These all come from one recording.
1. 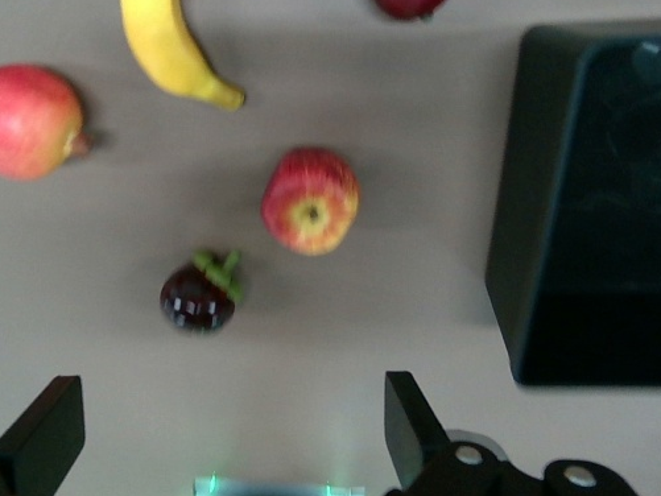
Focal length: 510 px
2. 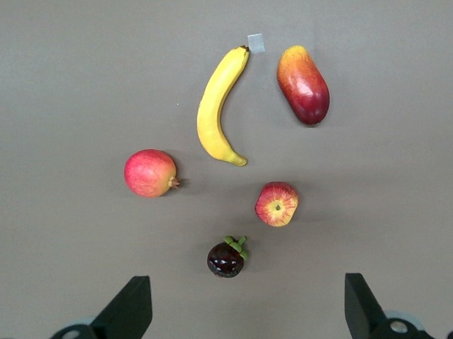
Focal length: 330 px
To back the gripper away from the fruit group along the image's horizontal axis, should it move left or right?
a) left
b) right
a) left
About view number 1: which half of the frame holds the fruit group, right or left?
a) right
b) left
b) left
